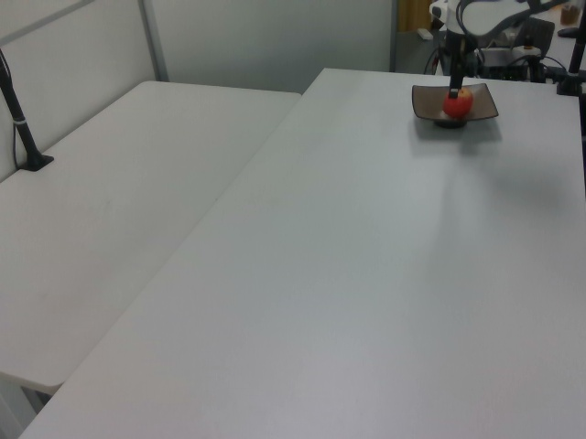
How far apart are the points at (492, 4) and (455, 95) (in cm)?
31.3
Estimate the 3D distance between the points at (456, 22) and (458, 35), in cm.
4.7
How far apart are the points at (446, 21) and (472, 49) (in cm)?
9.0
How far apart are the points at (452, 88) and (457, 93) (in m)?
0.044
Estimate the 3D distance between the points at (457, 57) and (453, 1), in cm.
13.2
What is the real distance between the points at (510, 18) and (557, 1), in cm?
8.7
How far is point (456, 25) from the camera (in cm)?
121.7
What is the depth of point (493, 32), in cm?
108.0
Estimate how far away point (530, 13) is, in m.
1.015
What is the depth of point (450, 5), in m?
1.203
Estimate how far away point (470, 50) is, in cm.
126.7
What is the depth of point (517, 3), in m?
1.016
